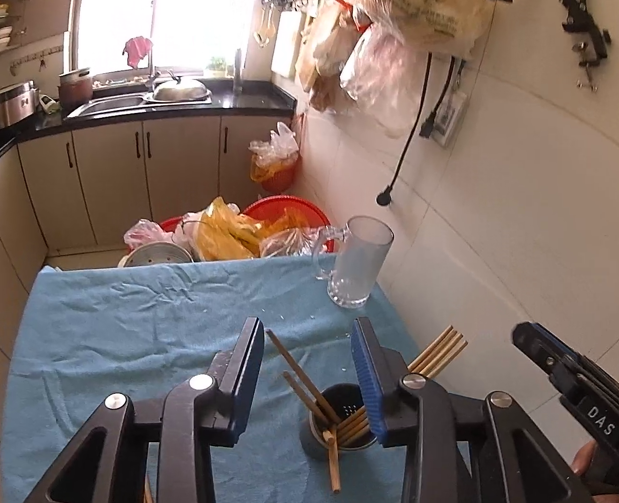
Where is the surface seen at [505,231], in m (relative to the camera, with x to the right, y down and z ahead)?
(0.325, -0.033, 0.411)

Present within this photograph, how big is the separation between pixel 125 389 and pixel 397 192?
67.6cm

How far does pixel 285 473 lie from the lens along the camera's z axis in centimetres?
29.0

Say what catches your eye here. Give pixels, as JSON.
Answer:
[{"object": "clear glass handled mug", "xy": [353, 260]}]

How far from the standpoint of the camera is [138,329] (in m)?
0.397

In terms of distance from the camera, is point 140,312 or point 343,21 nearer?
point 140,312

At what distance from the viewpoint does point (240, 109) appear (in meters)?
1.196

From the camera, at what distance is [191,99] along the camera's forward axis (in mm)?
1187

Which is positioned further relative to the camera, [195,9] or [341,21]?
[195,9]

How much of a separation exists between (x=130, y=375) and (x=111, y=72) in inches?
72.69

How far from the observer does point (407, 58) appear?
49.8 cm

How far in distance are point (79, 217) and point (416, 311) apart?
5.264 ft

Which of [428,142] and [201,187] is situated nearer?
[428,142]

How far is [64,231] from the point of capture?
3.972ft

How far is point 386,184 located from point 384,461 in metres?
0.612

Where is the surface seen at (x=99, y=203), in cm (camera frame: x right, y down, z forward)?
(-107.0, -24.3, 121.2)

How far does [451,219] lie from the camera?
0.525m

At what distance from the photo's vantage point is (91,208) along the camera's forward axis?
120.7 cm
